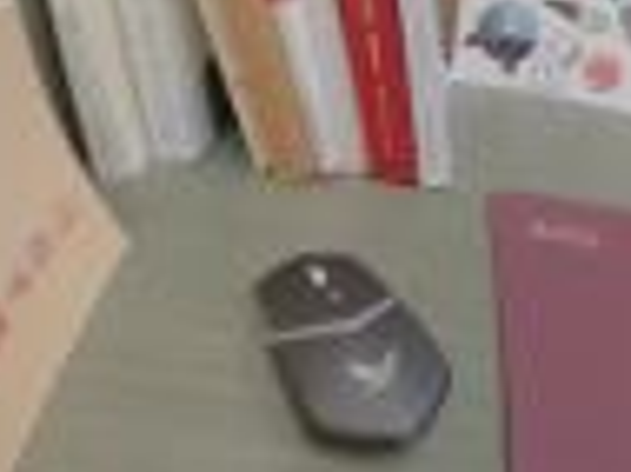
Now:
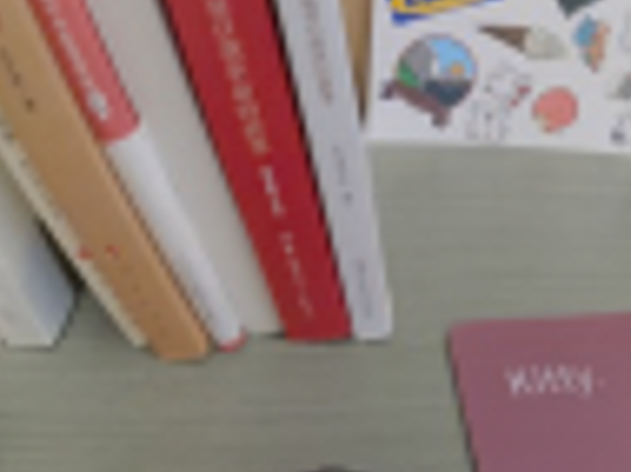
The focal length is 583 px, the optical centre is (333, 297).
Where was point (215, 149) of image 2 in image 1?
[341, 19]
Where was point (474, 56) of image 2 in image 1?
[539, 22]
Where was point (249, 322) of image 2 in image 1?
[345, 159]
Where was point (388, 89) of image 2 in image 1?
[470, 39]
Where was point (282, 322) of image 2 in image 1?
[369, 162]
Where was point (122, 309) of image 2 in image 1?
[257, 131]
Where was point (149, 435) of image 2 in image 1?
[258, 220]
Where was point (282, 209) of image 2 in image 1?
[379, 66]
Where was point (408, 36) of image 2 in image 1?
[487, 1]
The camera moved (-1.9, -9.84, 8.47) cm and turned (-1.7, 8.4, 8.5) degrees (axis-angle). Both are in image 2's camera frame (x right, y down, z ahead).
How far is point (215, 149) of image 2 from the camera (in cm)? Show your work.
In image 1: (341, 19)
Lens distortion: too large to triangulate
Estimated depth ≈ 18.3 cm
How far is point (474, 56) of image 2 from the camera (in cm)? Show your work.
In image 1: (539, 22)
Lens distortion: too large to triangulate
Estimated depth ≈ 32.9 cm
